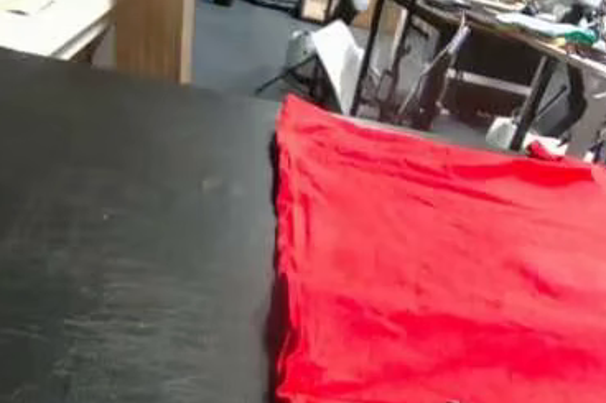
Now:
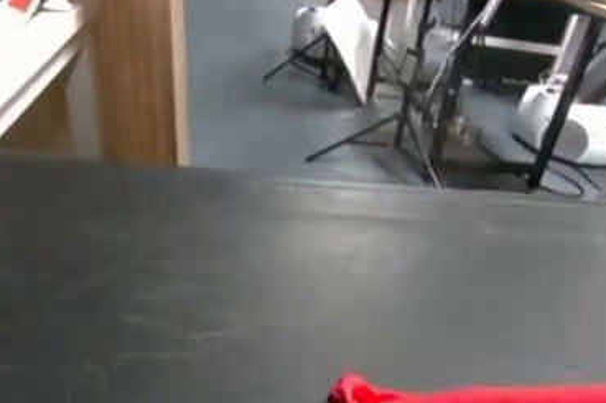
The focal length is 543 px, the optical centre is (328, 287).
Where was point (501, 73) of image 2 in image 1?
[476, 106]
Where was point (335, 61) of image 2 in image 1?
[323, 80]
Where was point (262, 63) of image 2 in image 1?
[257, 76]
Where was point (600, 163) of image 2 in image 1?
hidden
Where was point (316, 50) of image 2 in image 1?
[307, 69]
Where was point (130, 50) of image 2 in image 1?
[147, 31]
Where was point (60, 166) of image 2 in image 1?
[109, 74]
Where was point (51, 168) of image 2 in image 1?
[104, 74]
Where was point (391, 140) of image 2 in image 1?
hidden
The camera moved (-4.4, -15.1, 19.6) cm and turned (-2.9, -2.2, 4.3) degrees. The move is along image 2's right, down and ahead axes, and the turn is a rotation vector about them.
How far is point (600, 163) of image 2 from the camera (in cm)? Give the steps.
Same point in image 1: hidden, so can't triangulate
Depth by eye ~ 266.3 cm
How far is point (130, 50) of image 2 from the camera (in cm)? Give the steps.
Same point in image 1: (147, 31)
Lens distortion: small
Without the rotation = (147, 31) rotated by (2.9, 2.2, -4.3) degrees = (146, 14)
Shift in y = 14 - 50 = -36 px
Pixels from centre = 14 - 287 = -273 px
Depth = (focal length * move down - pixels from centre * move ahead) / shift = (543 * (-15.1) - (-273) * 19.6) / (-36) = (-8199.3 - (-5350.8)) / (-36) = -2848.5 / (-36) = 79.1 cm
